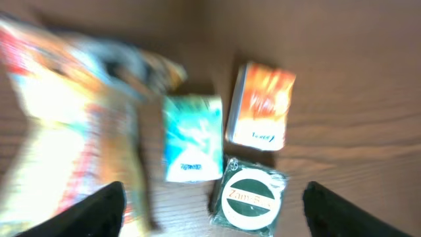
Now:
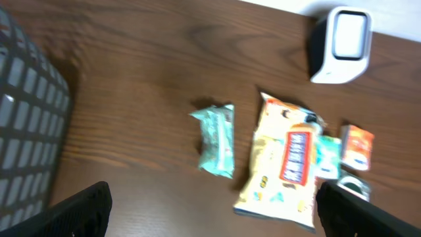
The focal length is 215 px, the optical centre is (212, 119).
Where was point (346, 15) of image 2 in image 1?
out of view
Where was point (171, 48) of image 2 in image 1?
out of view
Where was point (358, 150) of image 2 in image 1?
[261, 115]
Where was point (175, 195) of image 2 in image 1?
out of view
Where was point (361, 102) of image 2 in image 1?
[279, 18]
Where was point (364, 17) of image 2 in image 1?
out of view
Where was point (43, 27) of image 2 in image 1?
out of view
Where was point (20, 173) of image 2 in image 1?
out of view
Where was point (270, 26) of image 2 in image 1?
out of view
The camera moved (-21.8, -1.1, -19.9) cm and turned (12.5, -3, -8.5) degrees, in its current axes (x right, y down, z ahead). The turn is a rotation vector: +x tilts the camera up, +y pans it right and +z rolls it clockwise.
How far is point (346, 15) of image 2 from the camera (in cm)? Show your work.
Match in image 1: out of view, so can't triangulate
Depth: about 37.3 cm
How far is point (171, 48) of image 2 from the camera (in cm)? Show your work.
Match in image 1: out of view, so can't triangulate
Depth: about 39.4 cm
